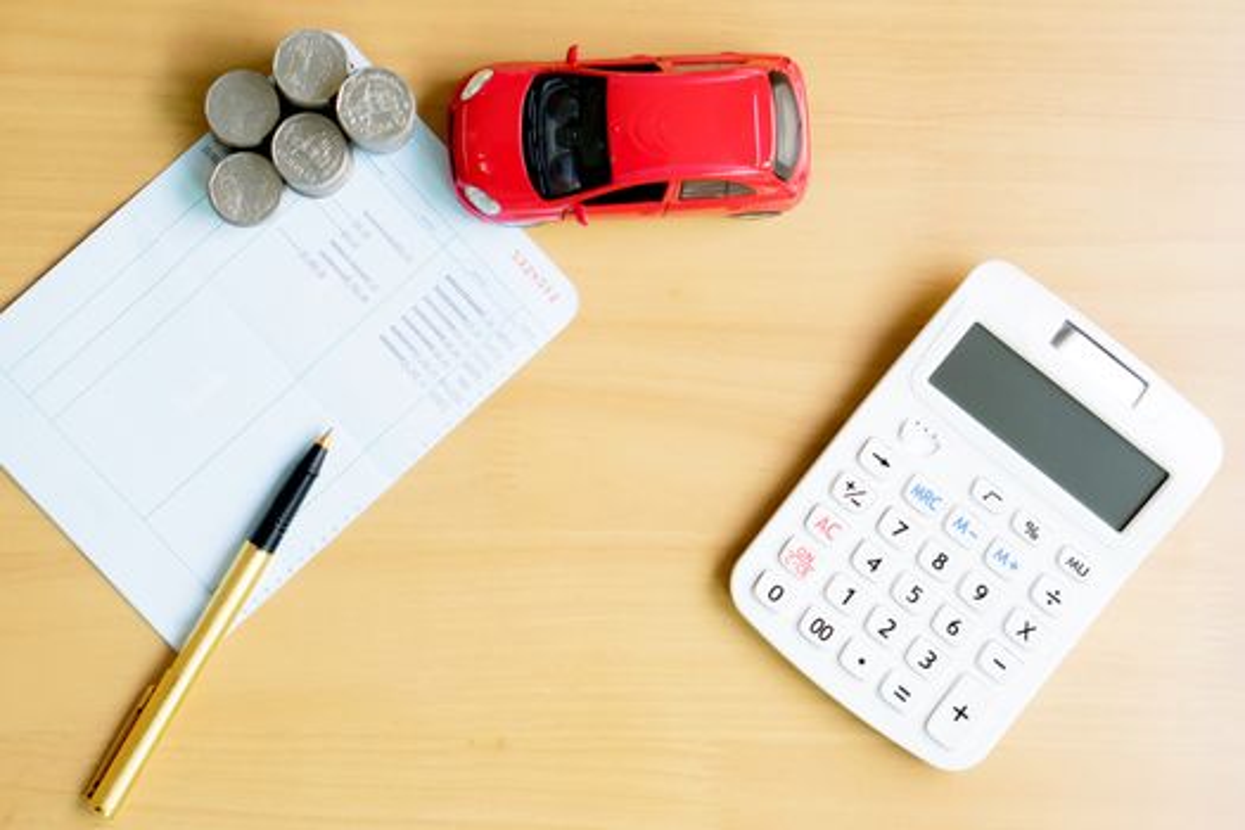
(1) distance from camera to the gold pen located at (198, 643), in cm? Leave out the unit.
Solution: 52.6
(2) the depth at the coin on paper located at (375, 110), in cm? Leave out the unit.
Solution: 53.0
(3) Tell me the distance between the camera and the calculator keypad located at (923, 582). Measure in cm. Leave out the unit.
Solution: 53.8
(4) What's the z-distance of the white calculator located at (973, 518) from the camera, in cm? Leave out the unit.
Solution: 53.9
(5) From the camera's point of view, is the pen clip located at (119, 741) more than 100 cm away?
Solution: No
(6) What's the depth of the red toy car located at (631, 138) in this frame, in cm? Leave out the unit.
Solution: 52.4
